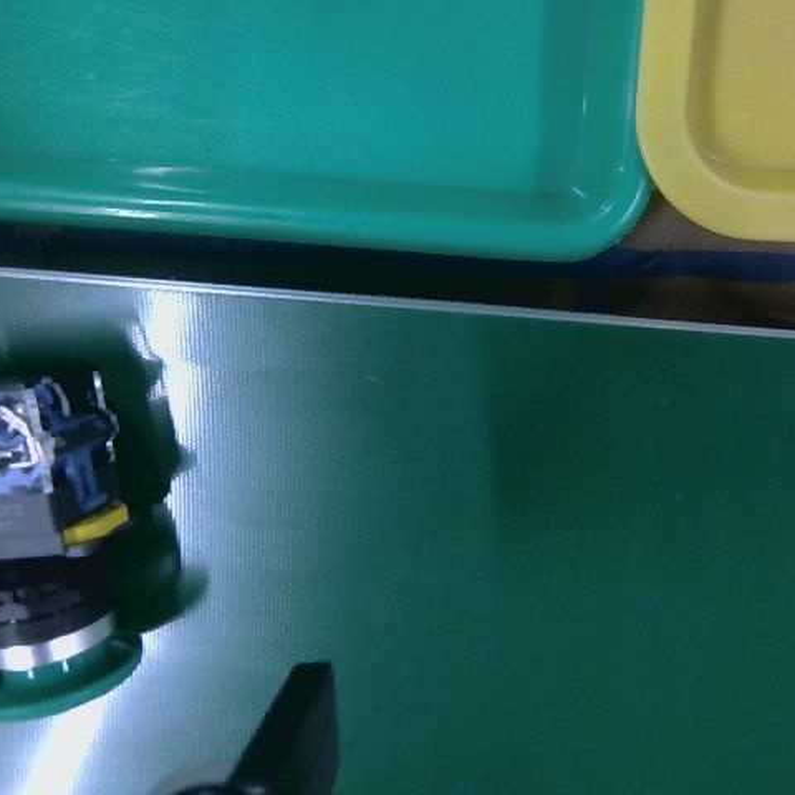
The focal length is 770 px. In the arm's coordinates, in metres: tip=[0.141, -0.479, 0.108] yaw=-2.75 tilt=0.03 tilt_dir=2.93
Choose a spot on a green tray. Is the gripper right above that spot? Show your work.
Green tray: at (443, 125)
Spot straight below the gripper: (548, 597)
Offset right in the image: about -0.027 m
Offset up in the image: about 0.133 m
Image right, in the arm's axes = (cos(yaw), sin(yaw)) = (cos(-2.75), sin(-2.75)) = (-0.924, -0.382)
Image up, in the arm's axes = (-sin(yaw), cos(yaw)) = (0.382, -0.924)
Move = offset right * image right + offset up * image up = -0.027 * (-0.924, -0.382) + 0.133 * (0.382, -0.924) = (0.076, -0.113) m
Goal = tip + move = (0.141, -0.479) + (0.076, -0.113) = (0.217, -0.592) m
Distance to move = sqrt(0.076^2 + (-0.113)^2) = 0.136 m
Lined up (within 0.02 m)? 0.136 >= 0.02, so no
